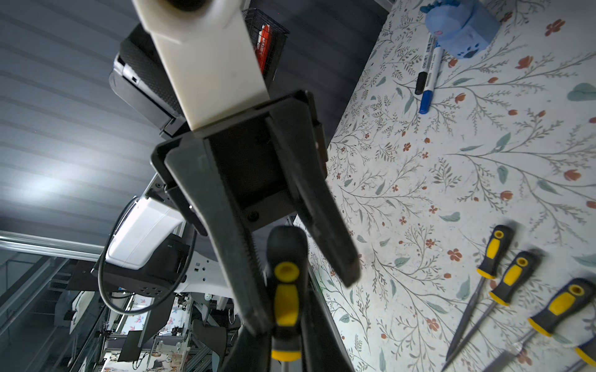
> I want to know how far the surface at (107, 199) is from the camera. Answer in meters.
Roughly 0.629 meters.
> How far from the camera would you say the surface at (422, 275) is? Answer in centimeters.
Around 32.1 centimeters.
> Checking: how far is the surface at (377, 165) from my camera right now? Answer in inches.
Close to 18.5 inches.
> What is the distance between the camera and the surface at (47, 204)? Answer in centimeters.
Somewhere near 59.7 centimeters.
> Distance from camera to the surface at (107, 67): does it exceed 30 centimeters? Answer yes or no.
Yes
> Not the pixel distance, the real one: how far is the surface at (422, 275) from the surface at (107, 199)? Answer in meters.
Somewhere around 0.819 meters.
